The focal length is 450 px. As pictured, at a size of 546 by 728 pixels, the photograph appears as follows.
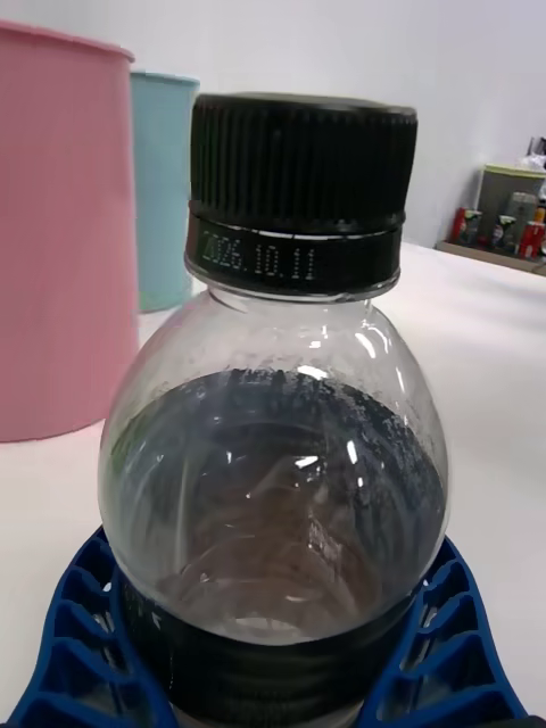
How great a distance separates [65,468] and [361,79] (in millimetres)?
881

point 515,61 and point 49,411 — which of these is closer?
point 49,411

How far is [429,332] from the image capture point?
505 mm

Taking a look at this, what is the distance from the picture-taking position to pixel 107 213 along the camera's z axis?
0.264 metres

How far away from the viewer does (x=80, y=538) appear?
0.229 metres

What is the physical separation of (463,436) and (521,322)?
0.302 meters

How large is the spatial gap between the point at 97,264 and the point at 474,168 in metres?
1.532

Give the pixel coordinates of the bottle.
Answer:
(274, 455)

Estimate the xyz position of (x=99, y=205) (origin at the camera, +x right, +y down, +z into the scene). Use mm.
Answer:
(-99, -93, 257)

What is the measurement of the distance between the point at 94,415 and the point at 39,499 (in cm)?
7.3

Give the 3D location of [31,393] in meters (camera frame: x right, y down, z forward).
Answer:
(-0.150, 0.017, 0.277)

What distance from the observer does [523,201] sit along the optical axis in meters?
1.433

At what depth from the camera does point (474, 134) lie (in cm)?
133.9

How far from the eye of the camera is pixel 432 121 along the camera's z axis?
3.657 feet

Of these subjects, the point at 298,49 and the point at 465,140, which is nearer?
the point at 298,49

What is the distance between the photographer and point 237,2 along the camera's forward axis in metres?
0.585

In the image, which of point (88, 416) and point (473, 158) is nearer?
point (88, 416)

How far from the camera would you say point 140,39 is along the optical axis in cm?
51.4
